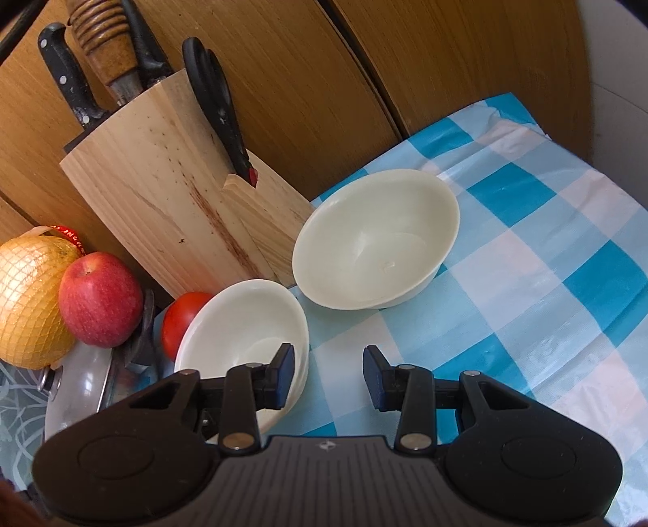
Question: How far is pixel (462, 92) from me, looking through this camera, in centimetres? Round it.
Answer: Roughly 26 cm.

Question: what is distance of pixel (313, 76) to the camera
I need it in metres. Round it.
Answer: Roughly 0.23 m.

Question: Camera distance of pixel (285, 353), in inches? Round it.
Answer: Roughly 5 in.

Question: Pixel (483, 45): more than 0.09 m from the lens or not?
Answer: Yep.

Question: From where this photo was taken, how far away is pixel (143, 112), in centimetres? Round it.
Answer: Roughly 14 cm.

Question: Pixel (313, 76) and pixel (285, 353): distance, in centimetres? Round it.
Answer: Roughly 24 cm.

